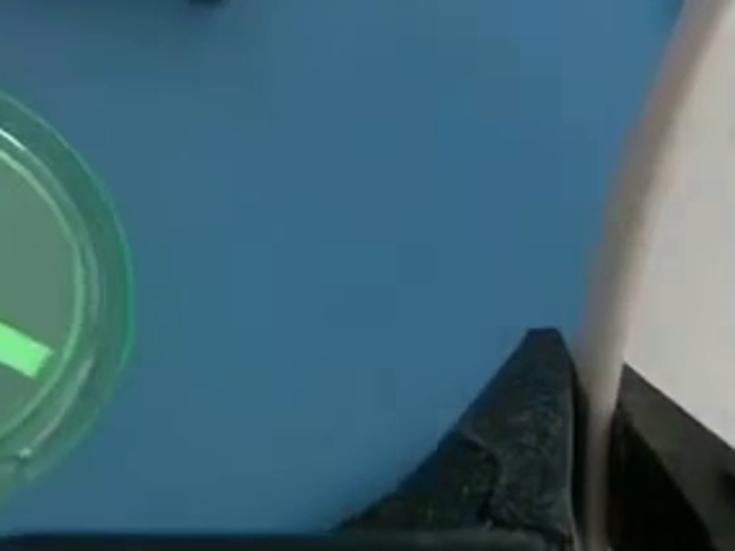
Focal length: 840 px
Measure the straight-line distance from the surface at (464, 368) to the surface at (177, 425). 118 mm
Would the surface at (658, 539) be more than 44 mm from the camera in this shot? yes
Compute the depth of the surface at (441, 329) in camera coordinates. 357 mm
From the surface at (371, 477), how far is the surface at (441, 329)? 68 mm
Now find how far the surface at (363, 391) is from the surface at (658, 539). 285 mm
Depth to the surface at (425, 133), please. 340 mm
Give the depth of the surface at (177, 425) relative to the camera. 338 mm
